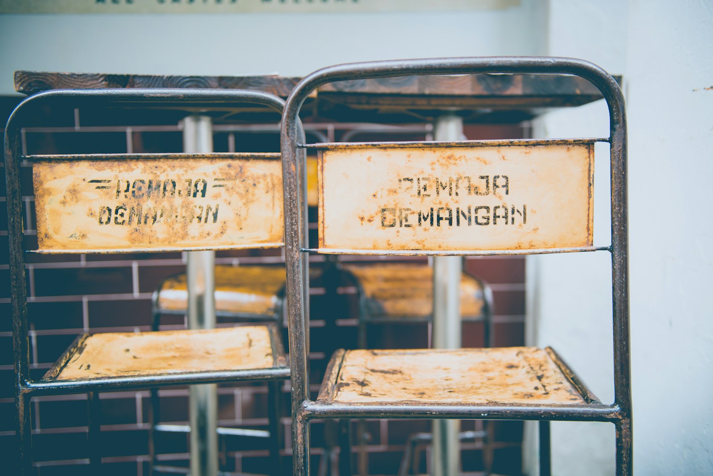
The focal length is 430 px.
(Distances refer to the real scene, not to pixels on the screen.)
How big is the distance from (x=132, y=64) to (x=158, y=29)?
0.18 metres

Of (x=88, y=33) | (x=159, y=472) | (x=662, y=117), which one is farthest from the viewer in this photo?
(x=88, y=33)

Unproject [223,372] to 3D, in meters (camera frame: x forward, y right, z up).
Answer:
(0.76, -0.23, -0.23)

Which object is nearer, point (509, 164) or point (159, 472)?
point (509, 164)

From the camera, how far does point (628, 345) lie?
63 cm

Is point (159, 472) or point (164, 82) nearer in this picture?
point (164, 82)

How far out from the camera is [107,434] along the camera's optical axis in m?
1.83

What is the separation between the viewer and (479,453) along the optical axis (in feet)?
6.18

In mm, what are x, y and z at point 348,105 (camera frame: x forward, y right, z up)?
(1043, -20, 318)

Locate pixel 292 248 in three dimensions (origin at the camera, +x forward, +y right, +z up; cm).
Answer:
(66, -10, -2)

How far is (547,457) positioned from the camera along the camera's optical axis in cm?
89

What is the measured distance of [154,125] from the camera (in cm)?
169

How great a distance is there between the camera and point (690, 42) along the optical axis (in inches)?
39.4

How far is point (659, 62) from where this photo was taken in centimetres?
112

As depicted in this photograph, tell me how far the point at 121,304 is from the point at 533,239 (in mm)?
1737

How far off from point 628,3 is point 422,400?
1323 mm

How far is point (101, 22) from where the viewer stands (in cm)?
179

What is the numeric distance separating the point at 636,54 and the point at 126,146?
184cm

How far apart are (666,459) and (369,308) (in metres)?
0.82

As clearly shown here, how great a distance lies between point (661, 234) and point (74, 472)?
7.53 feet

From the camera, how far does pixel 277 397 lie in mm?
1289

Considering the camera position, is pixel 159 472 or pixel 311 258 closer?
pixel 159 472

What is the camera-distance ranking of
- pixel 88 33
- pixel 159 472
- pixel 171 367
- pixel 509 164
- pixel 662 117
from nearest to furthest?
pixel 509 164
pixel 171 367
pixel 662 117
pixel 159 472
pixel 88 33
